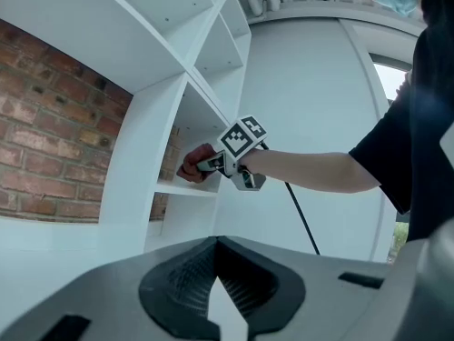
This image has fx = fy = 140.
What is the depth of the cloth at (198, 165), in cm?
41.7
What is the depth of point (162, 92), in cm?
28.3
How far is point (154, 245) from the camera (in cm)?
45.8
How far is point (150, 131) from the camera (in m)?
0.269
